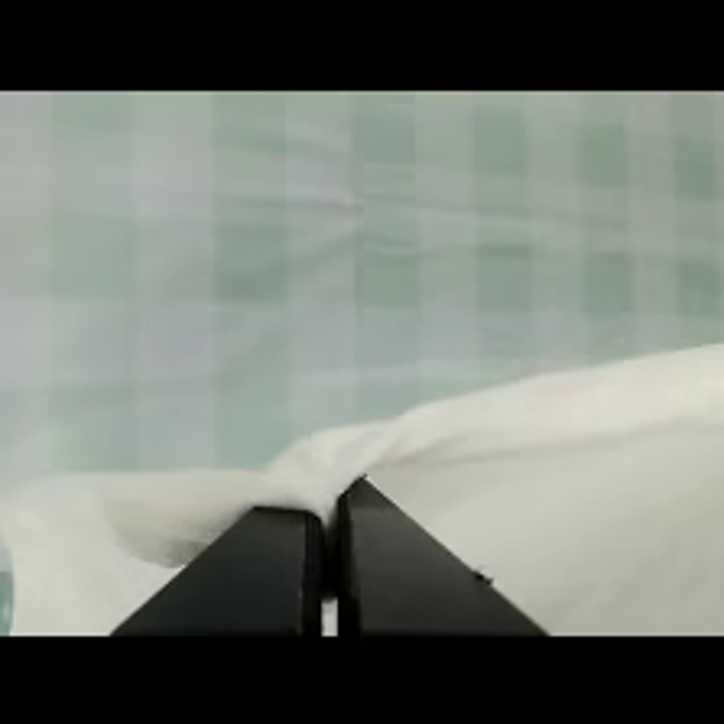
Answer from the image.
Please estimate how far point 618,336 lies from point 430,277. Answer in centimeters. Use a full sentence. Answer: The direct distance between point 618,336 and point 430,277 works out to 13.8 centimetres.
Please estimate how far point 105,443 lies from point 76,115. Answer in centimeters. Use a full sentence. Answer: The direct distance between point 105,443 and point 76,115 works out to 15.6 centimetres.
Please estimate how far point 147,157 lies from point 209,241. Answer in centimeters. Use a full sentence. Answer: The direct distance between point 147,157 and point 209,241 works out to 5.0 centimetres.
Which object has the greater depth, point 430,277 or point 76,115? Use a full sentence. Answer: Checking point 430,277 against point 76,115, the farther from the camera turns out to be point 430,277.
From where the camera stands, is point 209,241 or point 618,336 closer? Use a full sentence. Answer: Between point 209,241 and point 618,336, the lens is nearest to point 209,241.
quick q: point 105,443 farther from cam than point 563,131? Answer: No.
From where this photo was taken, how far away is point 147,157, in centimeters? Use a full sentence. Answer: From the lens, point 147,157 is about 38.0 centimetres away.
